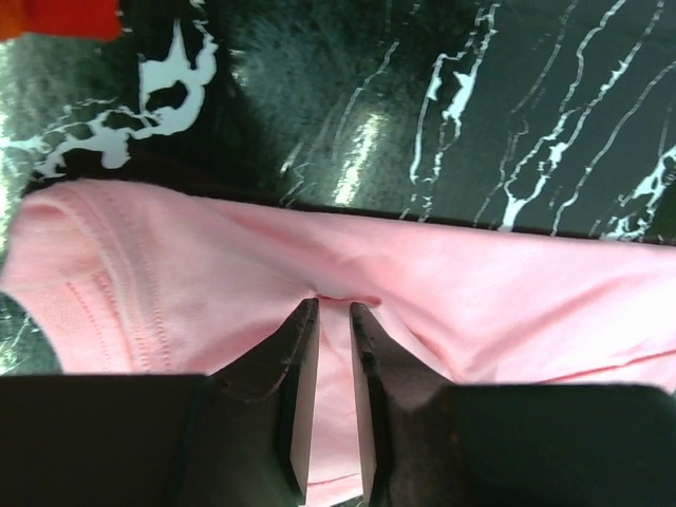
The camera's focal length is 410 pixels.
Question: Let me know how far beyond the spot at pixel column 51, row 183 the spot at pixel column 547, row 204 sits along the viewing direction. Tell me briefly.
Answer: 0.092 m.

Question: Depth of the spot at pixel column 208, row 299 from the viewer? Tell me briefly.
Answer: 0.138 m, roughly.

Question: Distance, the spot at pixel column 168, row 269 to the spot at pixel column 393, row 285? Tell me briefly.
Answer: 0.091 m or so.

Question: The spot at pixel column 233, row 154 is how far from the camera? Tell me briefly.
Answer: 0.119 m or so.

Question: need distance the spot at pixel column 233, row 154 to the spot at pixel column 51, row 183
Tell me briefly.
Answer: Roughly 0.047 m.

